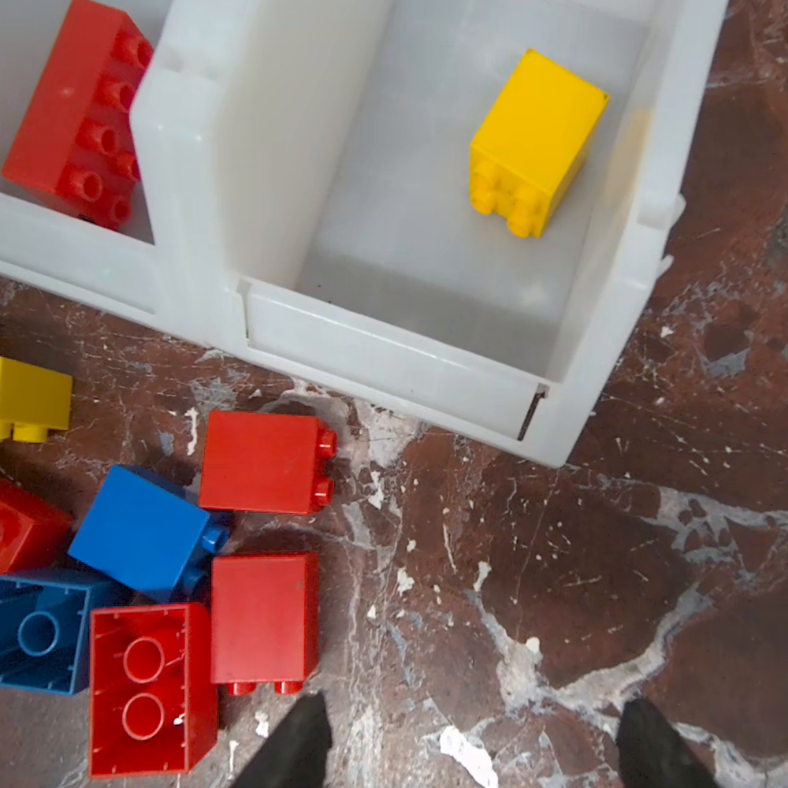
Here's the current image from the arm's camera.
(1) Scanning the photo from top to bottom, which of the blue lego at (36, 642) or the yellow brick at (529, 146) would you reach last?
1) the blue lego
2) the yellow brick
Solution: 1) the blue lego
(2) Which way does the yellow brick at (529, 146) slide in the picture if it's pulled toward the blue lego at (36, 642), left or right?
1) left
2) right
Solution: 1) left
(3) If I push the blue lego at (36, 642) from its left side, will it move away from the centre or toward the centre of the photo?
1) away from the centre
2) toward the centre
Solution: 2) toward the centre
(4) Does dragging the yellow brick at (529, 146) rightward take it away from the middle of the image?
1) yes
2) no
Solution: 1) yes
